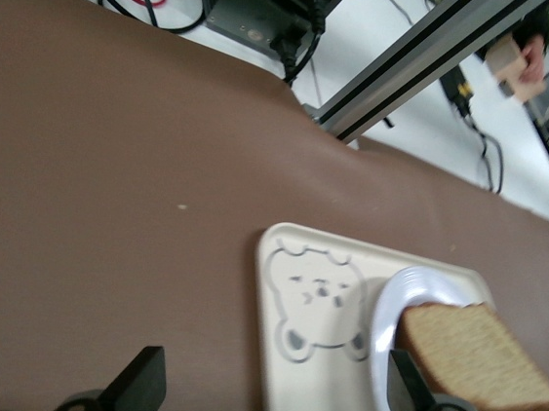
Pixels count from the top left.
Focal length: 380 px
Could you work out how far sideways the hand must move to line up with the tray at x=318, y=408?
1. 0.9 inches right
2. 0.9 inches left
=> 1
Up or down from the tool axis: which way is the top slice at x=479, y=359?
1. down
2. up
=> 1
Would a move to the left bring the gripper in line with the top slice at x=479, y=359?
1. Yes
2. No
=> 2
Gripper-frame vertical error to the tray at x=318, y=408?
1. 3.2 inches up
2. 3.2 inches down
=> 2
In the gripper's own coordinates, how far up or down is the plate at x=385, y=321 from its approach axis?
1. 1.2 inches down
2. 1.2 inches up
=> 1
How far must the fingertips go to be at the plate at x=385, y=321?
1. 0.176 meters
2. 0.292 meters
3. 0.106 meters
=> 1
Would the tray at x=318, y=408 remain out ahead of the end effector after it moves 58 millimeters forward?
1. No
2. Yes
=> 2
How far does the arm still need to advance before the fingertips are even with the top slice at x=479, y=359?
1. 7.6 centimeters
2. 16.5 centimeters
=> 2
